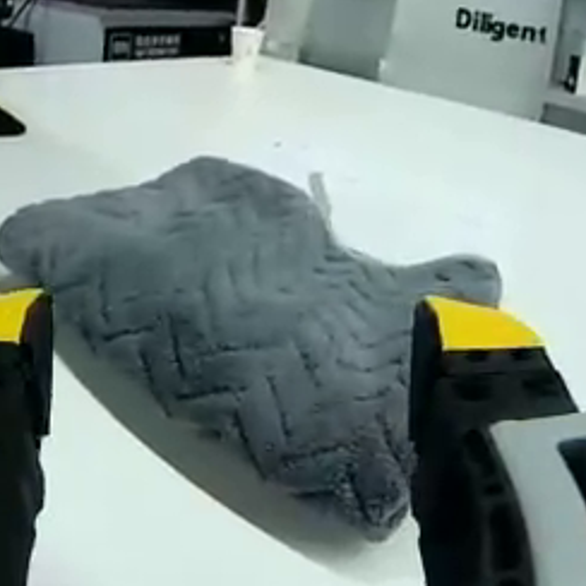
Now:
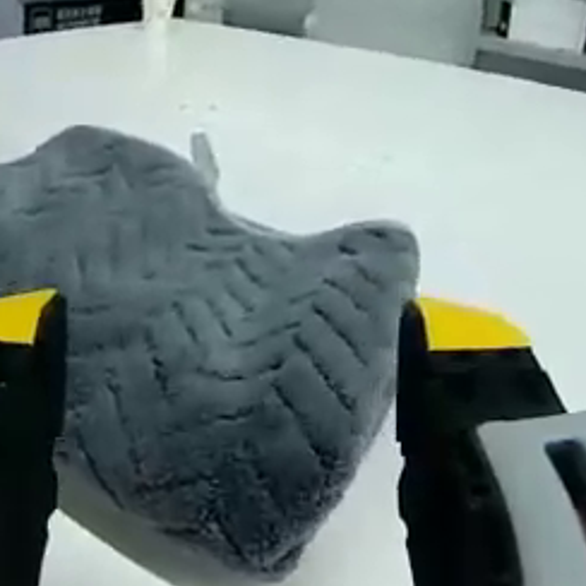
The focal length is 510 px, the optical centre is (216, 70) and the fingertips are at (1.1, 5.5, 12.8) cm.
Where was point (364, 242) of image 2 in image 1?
[456, 271]
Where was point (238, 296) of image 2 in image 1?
[357, 309]
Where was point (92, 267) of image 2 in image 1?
[240, 280]
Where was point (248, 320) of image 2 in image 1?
[367, 328]
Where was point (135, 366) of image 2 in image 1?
[287, 359]
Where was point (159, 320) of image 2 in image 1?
[302, 324]
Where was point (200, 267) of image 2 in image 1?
[322, 286]
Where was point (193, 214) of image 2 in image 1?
[315, 242]
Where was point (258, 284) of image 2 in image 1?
[370, 301]
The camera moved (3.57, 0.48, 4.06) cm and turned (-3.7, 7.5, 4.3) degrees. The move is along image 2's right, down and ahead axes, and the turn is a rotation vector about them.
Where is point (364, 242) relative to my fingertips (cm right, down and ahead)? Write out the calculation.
In image 1: (456, 271)
Lens distortion: too large to triangulate
Estimated depth: about 20.8 cm
Right of the camera: about 6.5 cm
Down from the camera: about 7.5 cm
Offset = (right, down, depth) - fingertips = (6.5, 7.5, 20.8) - (1.1, 5.5, 12.8) = (5.4, 2.0, 8.0) cm
Between the fingers? no
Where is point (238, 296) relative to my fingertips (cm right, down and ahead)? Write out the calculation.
In image 1: (357, 309)
Lens distortion: too large to triangulate
Estimated depth: about 17.9 cm
Right of the camera: about 0.8 cm
Down from the camera: about 8.5 cm
Offset = (right, down, depth) - fingertips = (0.8, 8.5, 17.9) - (1.1, 5.5, 12.8) = (-0.3, 3.0, 5.1) cm
Between the fingers? no
